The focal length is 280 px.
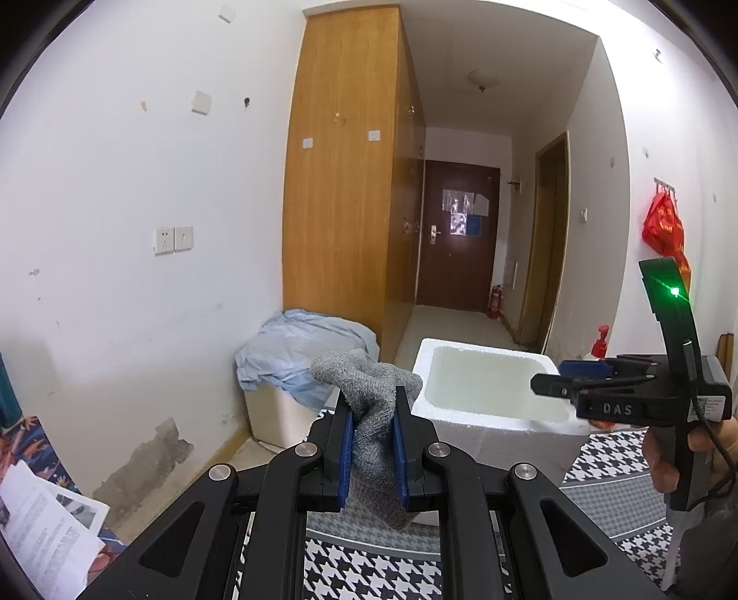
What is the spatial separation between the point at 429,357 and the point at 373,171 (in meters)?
1.229

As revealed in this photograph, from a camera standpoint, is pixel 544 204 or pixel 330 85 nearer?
pixel 330 85

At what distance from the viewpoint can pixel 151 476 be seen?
2.208 ft

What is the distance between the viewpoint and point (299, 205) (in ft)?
4.600

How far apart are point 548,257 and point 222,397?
2911 mm

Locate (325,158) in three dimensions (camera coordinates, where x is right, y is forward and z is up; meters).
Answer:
(-0.238, 1.293, 0.848)

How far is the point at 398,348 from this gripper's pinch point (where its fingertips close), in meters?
2.359

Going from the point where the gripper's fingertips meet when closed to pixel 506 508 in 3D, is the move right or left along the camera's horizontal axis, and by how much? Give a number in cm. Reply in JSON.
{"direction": "right", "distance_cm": 3.7}

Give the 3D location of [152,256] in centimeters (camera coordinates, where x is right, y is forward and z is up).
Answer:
(-69.3, 68.9, 20.4)

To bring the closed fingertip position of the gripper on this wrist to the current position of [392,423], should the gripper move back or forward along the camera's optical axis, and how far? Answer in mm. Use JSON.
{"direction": "back", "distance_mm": 31}

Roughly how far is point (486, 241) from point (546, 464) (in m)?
3.797

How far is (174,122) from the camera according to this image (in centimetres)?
59.7

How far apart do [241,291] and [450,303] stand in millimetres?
3182

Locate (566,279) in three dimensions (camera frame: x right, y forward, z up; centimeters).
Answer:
(144.4, 173.2, 30.4)

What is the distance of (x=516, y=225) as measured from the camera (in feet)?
9.921

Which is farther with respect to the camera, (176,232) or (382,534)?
(176,232)

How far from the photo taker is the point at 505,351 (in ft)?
1.129

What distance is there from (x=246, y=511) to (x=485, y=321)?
12.055 ft

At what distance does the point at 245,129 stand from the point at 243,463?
5.086 ft

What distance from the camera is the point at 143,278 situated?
0.666 m

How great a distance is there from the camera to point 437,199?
3499 mm

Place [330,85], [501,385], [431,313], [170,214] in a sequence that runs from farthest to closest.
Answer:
[431,313] > [330,85] > [170,214] > [501,385]

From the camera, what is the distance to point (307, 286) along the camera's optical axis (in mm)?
1537

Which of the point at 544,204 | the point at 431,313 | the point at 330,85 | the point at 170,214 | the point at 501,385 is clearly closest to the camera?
the point at 501,385

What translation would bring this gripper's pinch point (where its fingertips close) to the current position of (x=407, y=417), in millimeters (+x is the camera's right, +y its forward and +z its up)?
(13, -33, 0)

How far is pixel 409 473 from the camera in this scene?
0.073 meters

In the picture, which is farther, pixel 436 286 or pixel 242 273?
pixel 436 286
